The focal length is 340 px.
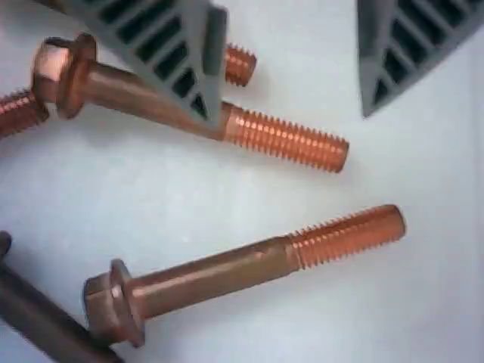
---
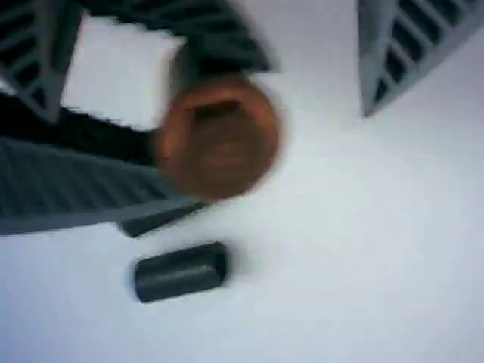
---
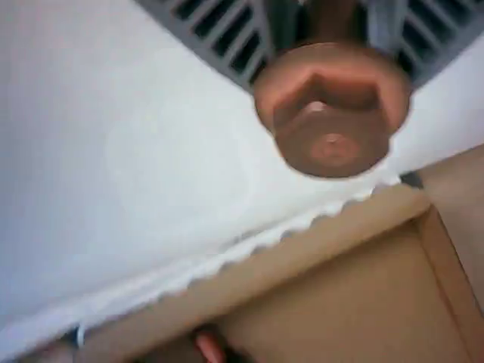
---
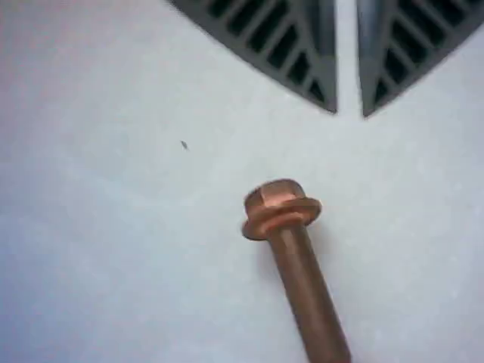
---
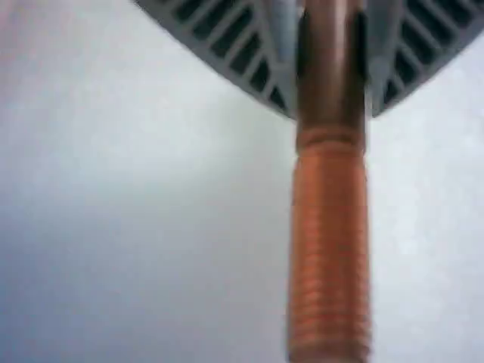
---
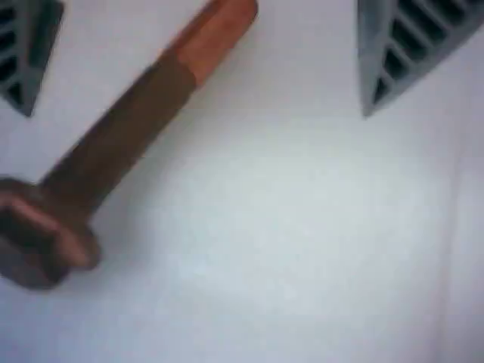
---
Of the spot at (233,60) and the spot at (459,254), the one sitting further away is the spot at (459,254).
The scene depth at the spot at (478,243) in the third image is 10 inches.
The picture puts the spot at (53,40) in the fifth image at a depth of 5 inches.
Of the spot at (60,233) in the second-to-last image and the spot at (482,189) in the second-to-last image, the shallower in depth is the spot at (482,189) in the second-to-last image.
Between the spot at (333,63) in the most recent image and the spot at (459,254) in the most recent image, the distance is 4 inches.
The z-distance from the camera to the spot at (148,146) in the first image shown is 7 inches.
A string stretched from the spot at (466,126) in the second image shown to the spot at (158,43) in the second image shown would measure 12 inches.
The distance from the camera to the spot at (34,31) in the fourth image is 6 inches.
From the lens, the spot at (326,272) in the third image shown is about 11 inches away.
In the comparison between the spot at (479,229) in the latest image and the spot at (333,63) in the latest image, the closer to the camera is the spot at (333,63) in the latest image.
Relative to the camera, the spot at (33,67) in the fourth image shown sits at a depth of 7 inches.
